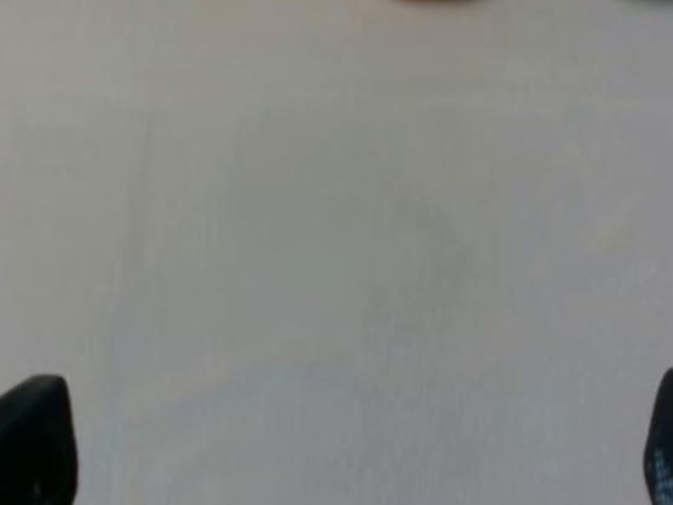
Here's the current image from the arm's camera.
1. Can you tell how far point (x=4, y=103) is from the camera (centimeters)? Number only.
41.6
2. Find the depth of point (x=634, y=11). Use centimeters. Number only.
43.8
3. How far apart are point (x=587, y=10) and point (x=4, y=103) in real space, point to point (centimeters)? Number only.
34.0
4. Need depth of point (x=226, y=451) from the camera. Use centimeters. Number only.
33.8
5. camera to point (x=509, y=234) distance pls
Use centimeters. Number only.
38.2
6. Say the depth of point (x=587, y=10). Use centimeters. Number only.
43.9
7. distance point (x=337, y=145) and point (x=634, y=11)
Use centimeters. Number only.
19.6
8. What is the distance between the camera and point (x=355, y=271) (centimeters)? Number only.
37.4
